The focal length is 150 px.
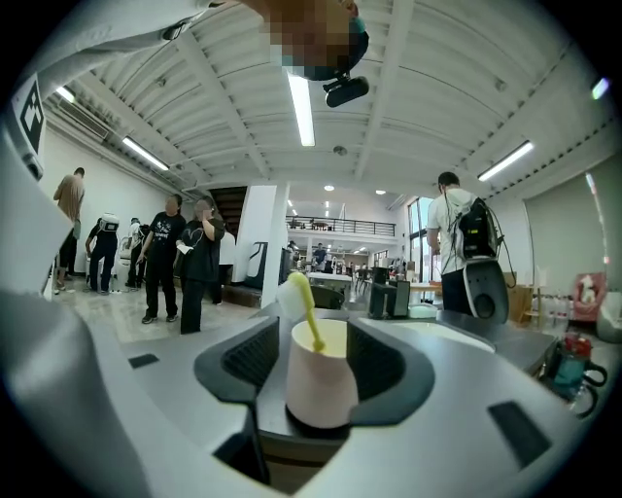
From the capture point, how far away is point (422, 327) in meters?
0.305

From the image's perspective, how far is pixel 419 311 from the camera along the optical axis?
16.82 inches

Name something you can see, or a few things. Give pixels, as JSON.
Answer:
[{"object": "toothbrush", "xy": [303, 305]}, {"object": "cup", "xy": [318, 374]}]

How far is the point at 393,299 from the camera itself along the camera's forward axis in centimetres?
48.0
